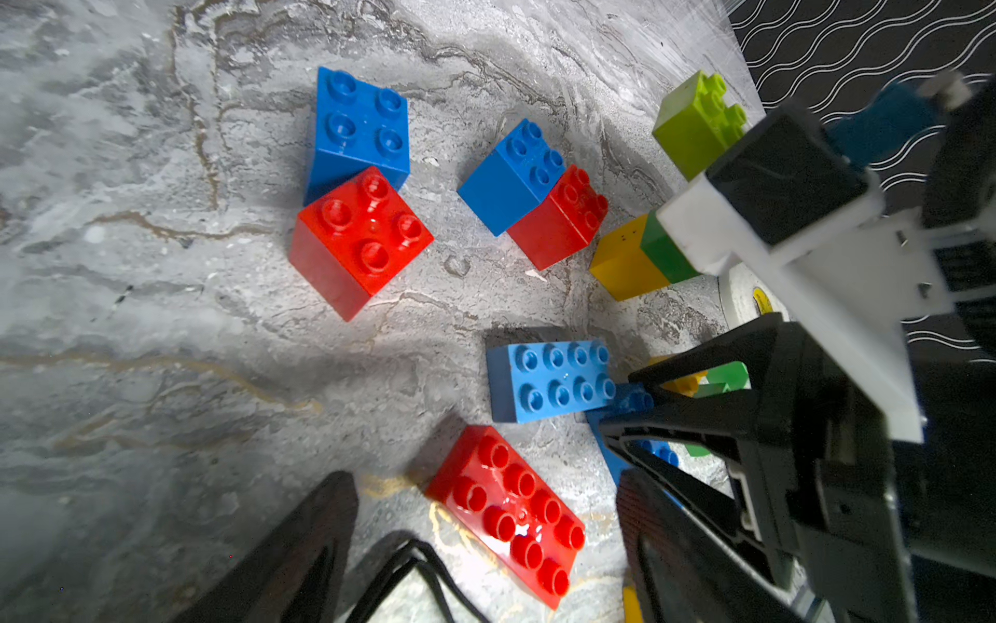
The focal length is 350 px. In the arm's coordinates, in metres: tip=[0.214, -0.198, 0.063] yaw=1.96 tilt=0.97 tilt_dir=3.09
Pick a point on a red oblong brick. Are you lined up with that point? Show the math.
Red oblong brick: at (510, 512)
Spot straight below the gripper: (418, 477)
Gap right in the image ≈ 0.031 m
Gap up in the image ≈ -0.012 m
Image right, in the arm's axes = (cos(yaw), sin(yaw)) = (cos(1.96), sin(1.96)) = (-0.379, 0.925)
Image up, in the arm's axes = (-sin(yaw), cos(yaw)) = (-0.925, -0.379)
Move = gap right · image right + gap up · image up = 0.031 · (-0.379, 0.925) + (-0.012) · (-0.925, -0.379) = (-0.001, 0.033) m
Target = tip + move = (0.214, -0.198) + (-0.001, 0.033) = (0.213, -0.165) m
Distance to move = √((-0.001)² + 0.033²) = 0.033 m
Lined up (within 0.02 m)? 0.033 ≥ 0.02, so no
